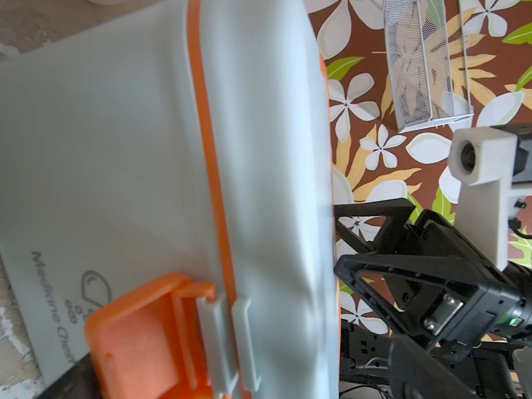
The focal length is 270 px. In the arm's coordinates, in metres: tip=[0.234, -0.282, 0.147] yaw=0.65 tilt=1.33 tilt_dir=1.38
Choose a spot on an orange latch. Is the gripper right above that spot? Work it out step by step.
Orange latch: pixel (153, 350)
Where the gripper would land: (57, 333)
Offset right in the picture ≈ -0.024 m, ignoring height (the point only appears right of the landing spot because of the viewpoint)
Offset up in the picture ≈ 0.005 m, ignoring height (the point only appears below the landing spot because of the viewpoint)
Picture right, in the arm's axes = (cos(yaw), sin(yaw)) = (cos(0.65), sin(0.65)) = (0.796, 0.605)
Picture up, in the arm's axes = (-sin(yaw), cos(yaw)) = (-0.605, 0.796)
Move = offset right * picture right + offset up * picture up = -0.024 * (0.796, 0.605) + 0.005 * (-0.605, 0.796) = (-0.022, -0.011) m
Target = tip + move = (0.234, -0.282) + (-0.022, -0.011) = (0.212, -0.293) m
Length of the move = sqrt((-0.022)^2 + (-0.011)^2) = 0.025 m
Lined up (within 0.02 m)? 0.025 >= 0.02, so no
